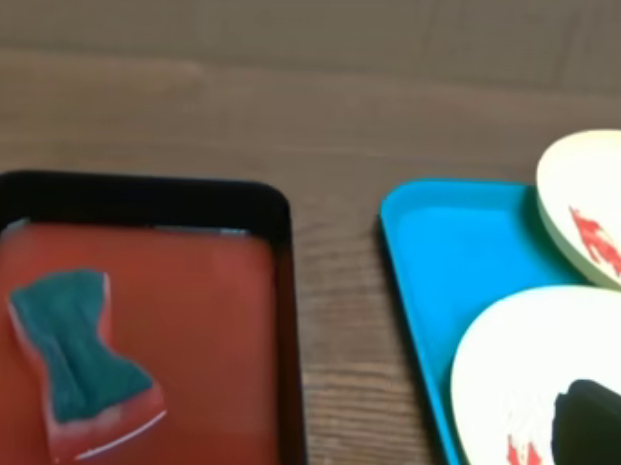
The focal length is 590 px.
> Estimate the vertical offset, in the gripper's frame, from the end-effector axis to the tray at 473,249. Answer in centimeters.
13.3 cm down.
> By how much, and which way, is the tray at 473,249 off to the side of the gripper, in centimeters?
13.6 cm right.
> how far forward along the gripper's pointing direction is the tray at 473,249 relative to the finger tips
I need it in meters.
0.269 m.
